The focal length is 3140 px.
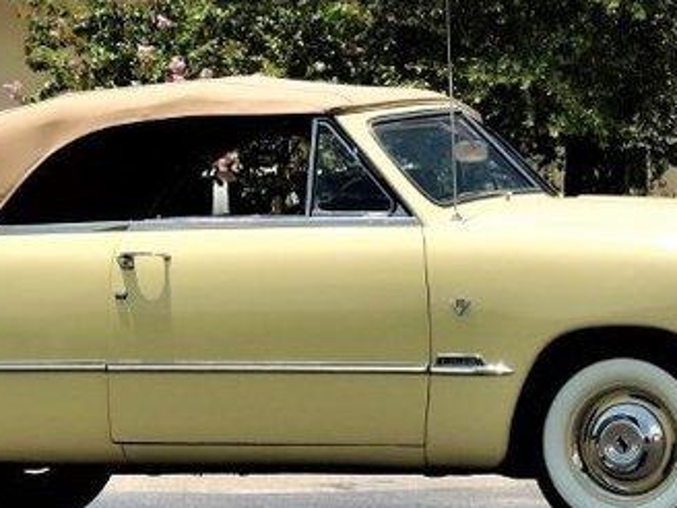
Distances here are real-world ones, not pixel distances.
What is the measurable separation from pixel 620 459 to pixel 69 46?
2373 cm

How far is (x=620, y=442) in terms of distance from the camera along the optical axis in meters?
13.2

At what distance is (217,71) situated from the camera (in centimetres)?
2986

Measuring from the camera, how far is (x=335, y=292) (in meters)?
13.3

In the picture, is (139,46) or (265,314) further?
(139,46)

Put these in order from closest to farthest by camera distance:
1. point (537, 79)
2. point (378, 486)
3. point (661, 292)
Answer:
1. point (661, 292)
2. point (378, 486)
3. point (537, 79)

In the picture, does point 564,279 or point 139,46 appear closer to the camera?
point 564,279

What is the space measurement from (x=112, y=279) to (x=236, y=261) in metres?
0.56

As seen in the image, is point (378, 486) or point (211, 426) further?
point (378, 486)

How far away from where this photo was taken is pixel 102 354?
13573 millimetres

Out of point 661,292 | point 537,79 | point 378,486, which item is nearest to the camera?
point 661,292

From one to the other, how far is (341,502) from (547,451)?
365 centimetres

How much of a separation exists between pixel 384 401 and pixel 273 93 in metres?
1.56

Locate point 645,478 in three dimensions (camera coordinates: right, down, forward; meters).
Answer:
(1.30, 0.95, 13.27)

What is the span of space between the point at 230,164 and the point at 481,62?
39.4 feet

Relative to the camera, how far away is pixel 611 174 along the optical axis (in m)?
32.0

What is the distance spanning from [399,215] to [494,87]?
14784mm

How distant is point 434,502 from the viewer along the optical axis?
16.5 metres

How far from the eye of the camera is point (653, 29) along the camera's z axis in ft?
91.8

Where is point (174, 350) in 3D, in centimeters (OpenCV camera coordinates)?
(-71, 41, 1349)

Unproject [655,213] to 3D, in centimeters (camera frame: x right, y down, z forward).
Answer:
(135, -17, 1338)

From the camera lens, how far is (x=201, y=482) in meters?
18.6

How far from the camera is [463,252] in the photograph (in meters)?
13.2
